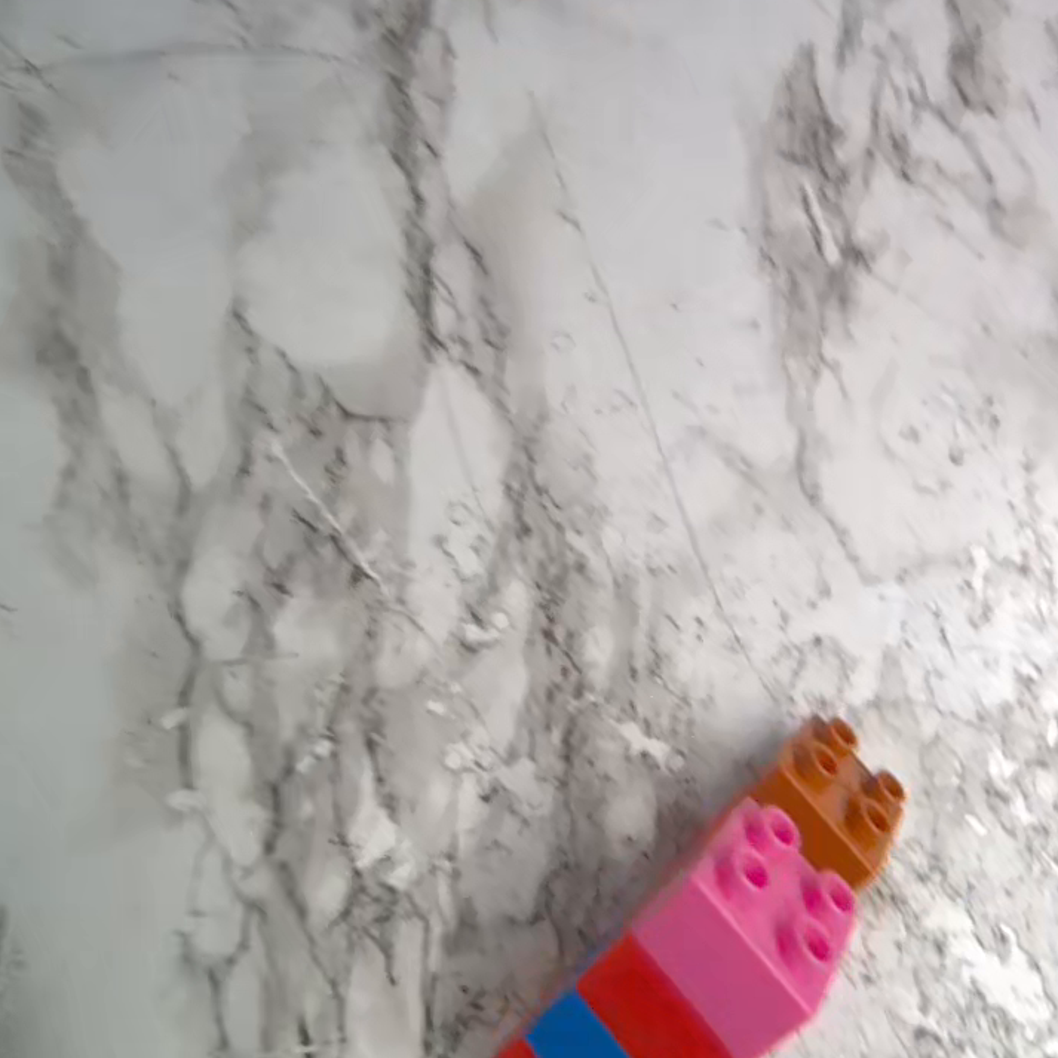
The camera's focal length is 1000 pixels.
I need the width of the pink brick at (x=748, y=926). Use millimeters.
Maybe 34mm.
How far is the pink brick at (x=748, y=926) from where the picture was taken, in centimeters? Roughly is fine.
Roughly 18cm from the viewpoint.
